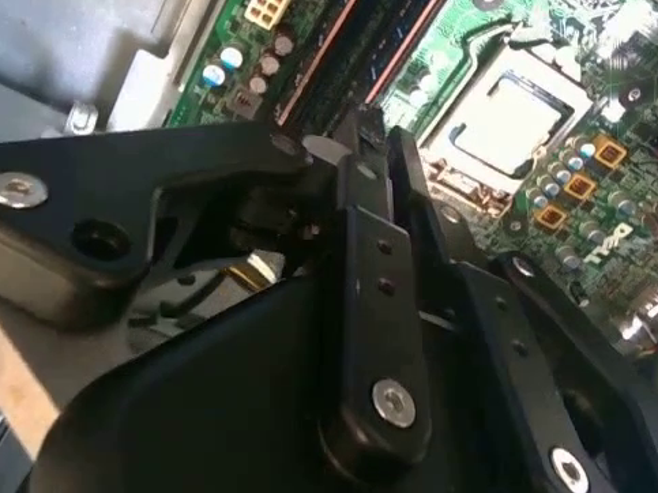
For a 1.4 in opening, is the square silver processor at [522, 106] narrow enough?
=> no
